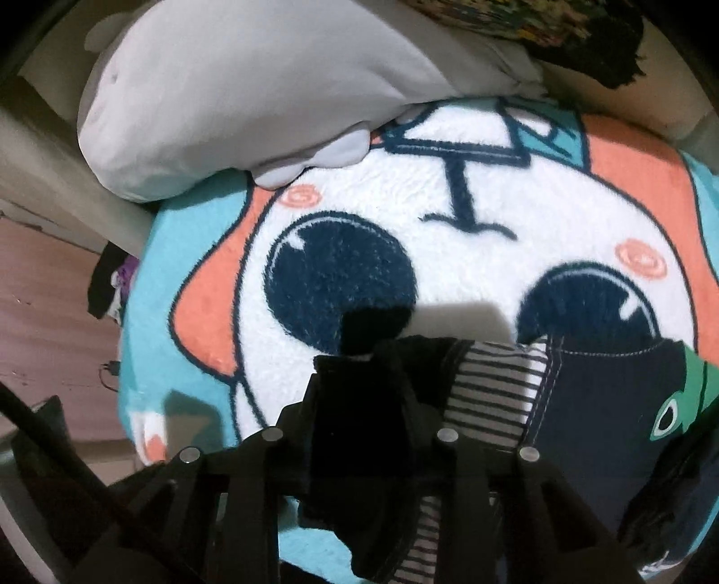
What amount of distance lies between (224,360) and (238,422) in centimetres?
4.4

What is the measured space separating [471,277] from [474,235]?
0.081 ft

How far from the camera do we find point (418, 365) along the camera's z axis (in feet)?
0.404

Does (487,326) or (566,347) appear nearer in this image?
(566,347)

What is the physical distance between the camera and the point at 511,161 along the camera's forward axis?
13.5 cm

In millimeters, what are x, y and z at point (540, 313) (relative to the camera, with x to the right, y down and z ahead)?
(95, 2, 119)

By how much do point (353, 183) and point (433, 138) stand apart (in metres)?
0.065

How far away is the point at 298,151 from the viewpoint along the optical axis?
17.6 cm

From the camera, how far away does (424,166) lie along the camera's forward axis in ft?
0.513

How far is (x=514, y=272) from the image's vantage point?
0.420 ft

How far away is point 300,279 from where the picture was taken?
0.171 m

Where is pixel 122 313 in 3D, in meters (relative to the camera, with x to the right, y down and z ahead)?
(-0.692, 0.014, 0.606)

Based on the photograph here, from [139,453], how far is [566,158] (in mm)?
473

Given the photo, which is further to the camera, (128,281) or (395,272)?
(128,281)

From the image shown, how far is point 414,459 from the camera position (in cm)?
7.0

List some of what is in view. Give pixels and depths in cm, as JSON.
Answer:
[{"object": "teal fleece blanket", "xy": [188, 233], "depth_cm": 22.4}, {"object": "white pillow", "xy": [251, 90], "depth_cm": 11.2}]

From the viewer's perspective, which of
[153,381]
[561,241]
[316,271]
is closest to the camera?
[561,241]

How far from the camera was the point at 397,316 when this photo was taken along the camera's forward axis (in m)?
0.146
